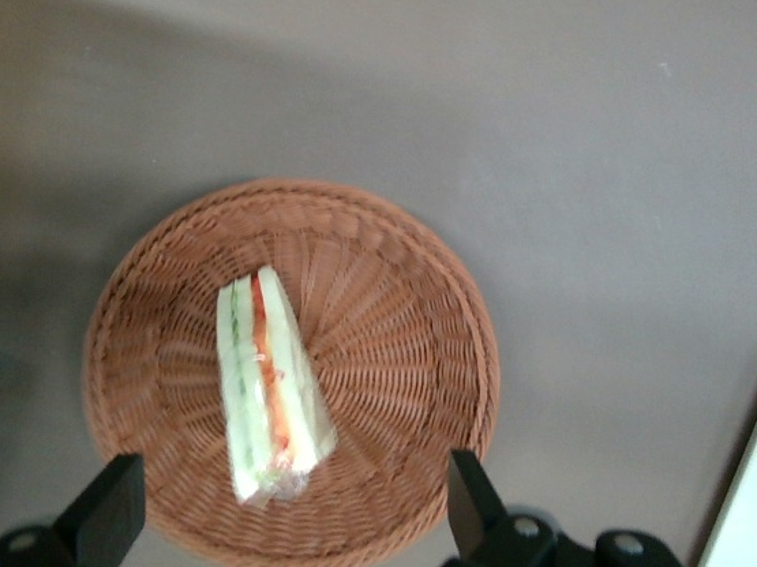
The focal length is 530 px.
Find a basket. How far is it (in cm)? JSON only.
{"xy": [396, 326], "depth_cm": 41.0}
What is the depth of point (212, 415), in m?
0.41
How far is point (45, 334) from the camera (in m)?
0.41
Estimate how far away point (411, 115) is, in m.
0.41
